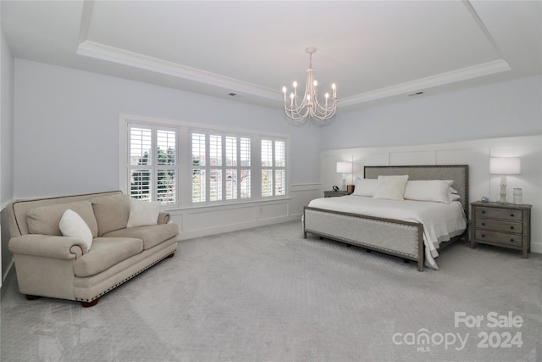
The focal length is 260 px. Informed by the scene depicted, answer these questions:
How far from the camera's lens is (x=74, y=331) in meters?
2.01

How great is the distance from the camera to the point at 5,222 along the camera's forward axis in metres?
2.82

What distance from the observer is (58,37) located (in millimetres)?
2805

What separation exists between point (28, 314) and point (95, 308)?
19.6 inches

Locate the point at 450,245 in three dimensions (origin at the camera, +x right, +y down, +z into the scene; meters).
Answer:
(2.82, 1.01, 4.13)

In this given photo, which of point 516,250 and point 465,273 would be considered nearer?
point 465,273

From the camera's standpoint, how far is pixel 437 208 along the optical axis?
3648mm

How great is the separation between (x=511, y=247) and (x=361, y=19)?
11.8ft

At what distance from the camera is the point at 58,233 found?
2.68 metres

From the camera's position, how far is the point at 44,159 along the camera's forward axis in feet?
11.2

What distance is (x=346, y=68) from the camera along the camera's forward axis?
391cm

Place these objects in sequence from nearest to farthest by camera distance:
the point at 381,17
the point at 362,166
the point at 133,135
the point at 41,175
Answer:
the point at 381,17, the point at 41,175, the point at 133,135, the point at 362,166

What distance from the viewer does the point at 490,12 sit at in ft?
7.61

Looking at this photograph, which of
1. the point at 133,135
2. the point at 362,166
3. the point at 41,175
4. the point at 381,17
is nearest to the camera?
the point at 381,17

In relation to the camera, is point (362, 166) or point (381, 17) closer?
point (381, 17)

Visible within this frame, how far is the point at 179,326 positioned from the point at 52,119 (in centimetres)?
320

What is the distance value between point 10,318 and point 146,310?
106cm

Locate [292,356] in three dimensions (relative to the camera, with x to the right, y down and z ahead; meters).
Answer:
(0.14, 1.15, 1.73)

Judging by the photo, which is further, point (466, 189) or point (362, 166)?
point (362, 166)

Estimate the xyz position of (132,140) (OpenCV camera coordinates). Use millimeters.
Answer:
(-2111, -620, 4023)

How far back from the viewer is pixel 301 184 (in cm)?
637

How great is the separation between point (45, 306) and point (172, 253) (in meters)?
1.43

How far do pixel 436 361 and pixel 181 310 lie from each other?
1.93m
